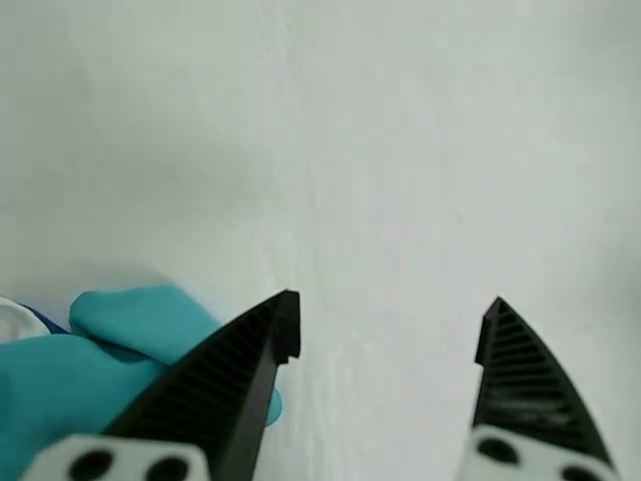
Pixel x=481, y=293 and the blue shirt at x=94, y=356 sit about 18.4 cm from each other.
Measured from the camera, the blue shirt at x=94, y=356 is 19.9 cm away.
From the lens, pixel x=158, y=202 is about 24.6 cm away.
The camera is separated from pixel x=481, y=293 by 22.9 cm.
Relative to the camera, pixel x=433, y=405 sits at a depth of 23.8 cm.
The distance between the lens and pixel x=413, y=94 is 22.5 cm.
Between pixel x=428, y=35 and pixel x=27, y=355, the one more in the foreground is pixel x=27, y=355.
